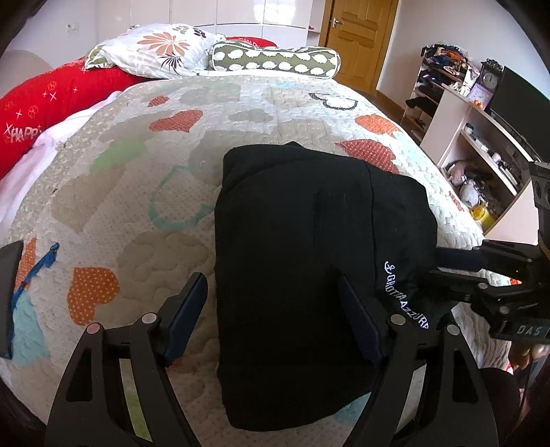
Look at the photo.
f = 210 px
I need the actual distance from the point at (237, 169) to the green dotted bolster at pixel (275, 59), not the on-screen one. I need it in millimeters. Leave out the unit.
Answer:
574
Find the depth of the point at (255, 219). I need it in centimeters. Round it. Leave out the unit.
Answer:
12
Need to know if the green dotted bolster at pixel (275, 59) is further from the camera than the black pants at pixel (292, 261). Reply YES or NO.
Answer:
YES
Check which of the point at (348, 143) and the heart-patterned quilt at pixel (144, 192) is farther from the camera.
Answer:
point at (348, 143)
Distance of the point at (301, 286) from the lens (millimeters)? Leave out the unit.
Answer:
105
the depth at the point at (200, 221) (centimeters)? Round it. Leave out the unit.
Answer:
17
